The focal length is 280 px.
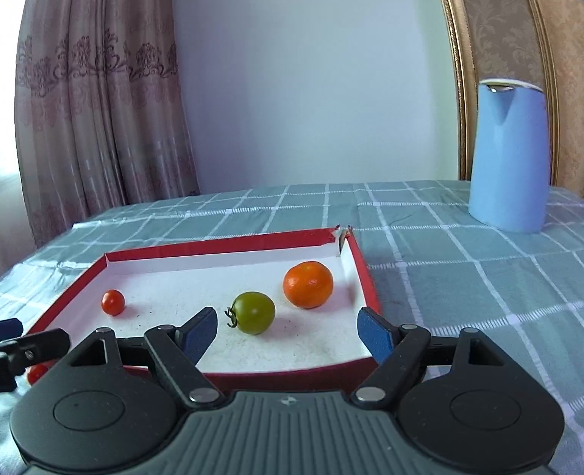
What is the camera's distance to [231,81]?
1112mm

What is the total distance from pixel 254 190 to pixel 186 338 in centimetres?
58.0

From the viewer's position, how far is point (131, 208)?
69.5cm

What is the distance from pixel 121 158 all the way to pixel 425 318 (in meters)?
1.171

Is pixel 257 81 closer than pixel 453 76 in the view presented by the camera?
No

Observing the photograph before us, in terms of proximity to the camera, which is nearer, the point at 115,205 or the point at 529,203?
the point at 529,203

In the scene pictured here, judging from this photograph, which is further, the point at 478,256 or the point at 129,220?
the point at 129,220

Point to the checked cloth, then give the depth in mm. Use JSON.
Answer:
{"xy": [461, 264], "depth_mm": 275}

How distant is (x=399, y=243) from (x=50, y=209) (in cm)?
108.0

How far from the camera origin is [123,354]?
0.077 m

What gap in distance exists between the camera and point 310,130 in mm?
1090

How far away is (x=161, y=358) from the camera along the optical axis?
0.069 metres

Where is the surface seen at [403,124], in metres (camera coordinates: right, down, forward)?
(0.413, -0.421, 0.935)

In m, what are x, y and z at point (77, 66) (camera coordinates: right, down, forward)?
(-0.761, -0.618, 0.650)

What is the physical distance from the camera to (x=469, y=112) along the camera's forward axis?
721 millimetres

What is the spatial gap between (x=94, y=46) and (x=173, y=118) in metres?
0.581

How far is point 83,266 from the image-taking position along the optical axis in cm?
37.3

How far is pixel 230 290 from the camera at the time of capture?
0.925ft
